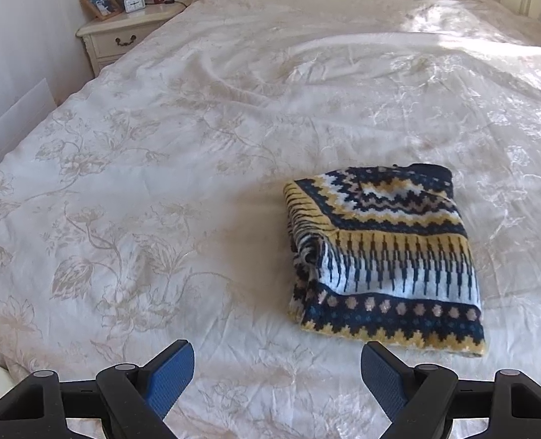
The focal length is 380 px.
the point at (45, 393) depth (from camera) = 7 cm
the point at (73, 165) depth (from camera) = 53 cm
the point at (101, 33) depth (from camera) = 158 cm
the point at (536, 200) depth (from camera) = 47 cm
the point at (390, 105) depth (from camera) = 66 cm
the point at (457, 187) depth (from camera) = 50 cm
